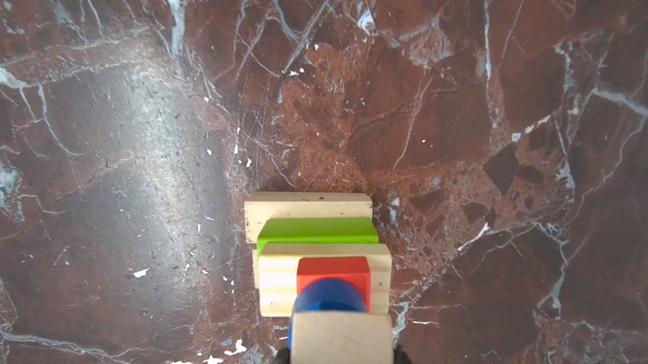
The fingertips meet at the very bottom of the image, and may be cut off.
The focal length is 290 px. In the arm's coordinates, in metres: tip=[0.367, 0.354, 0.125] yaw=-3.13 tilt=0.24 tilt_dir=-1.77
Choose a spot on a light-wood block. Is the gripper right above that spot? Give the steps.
Light-wood block: at (342, 343)
Where the gripper would land: (333, 359)
Error right in the picture ≈ 0.002 m
Error up in the picture ≈ 0.011 m
Picture right, in the arm's axes = (cos(yaw), sin(yaw)) = (cos(-3.13), sin(-3.13)) = (-1.000, -0.012)
Picture up, in the arm's axes = (-sin(yaw), cos(yaw)) = (0.012, -1.000)
Move = error right × picture right + error up × picture up = 0.002 × (-1.000, -0.012) + 0.011 × (0.012, -1.000) = (-0.002, -0.011) m
Target = tip + move = (0.367, 0.354) + (-0.002, -0.011) = (0.365, 0.343) m
Distance to move = √((-0.002)² + (-0.011)²) = 0.011 m
Lined up (within 0.02 m)? 0.011 < 0.02, so yes
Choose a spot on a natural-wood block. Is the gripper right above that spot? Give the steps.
Natural-wood block: at (279, 258)
Where the gripper would land: (333, 359)
Error right in the picture ≈ -0.022 m
Error up in the picture ≈ 0.014 m
Picture right, in the arm's axes = (cos(yaw), sin(yaw)) = (cos(-3.13), sin(-3.13)) = (-1.000, -0.012)
Picture up, in the arm's axes = (-sin(yaw), cos(yaw)) = (0.012, -1.000)
Move = error right × picture right + error up × picture up = -0.022 × (-1.000, -0.012) + 0.014 × (0.012, -1.000) = (0.022, -0.014) m
Target = tip + move = (0.367, 0.354) + (0.022, -0.014) = (0.389, 0.340) m
Distance to move = √(0.022² + (-0.014)²) = 0.026 m
Lined up (within 0.02 m)? 0.026 ≥ 0.02, so no
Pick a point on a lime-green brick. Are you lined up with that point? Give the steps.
Lime-green brick: at (282, 229)
Where the gripper would land: (333, 359)
Error right in the picture ≈ -0.024 m
Error up in the picture ≈ 0.018 m
Picture right, in the arm's axes = (cos(yaw), sin(yaw)) = (cos(-3.13), sin(-3.13)) = (-1.000, -0.012)
Picture up, in the arm's axes = (-sin(yaw), cos(yaw)) = (0.012, -1.000)
Move = error right × picture right + error up × picture up = -0.024 × (-1.000, -0.012) + 0.018 × (0.012, -1.000) = (0.024, -0.018) m
Target = tip + move = (0.367, 0.354) + (0.024, -0.018) = (0.391, 0.336) m
Distance to move = √(0.024² + (-0.018)²) = 0.030 m
Lined up (within 0.02 m)? 0.030 ≥ 0.02, so no
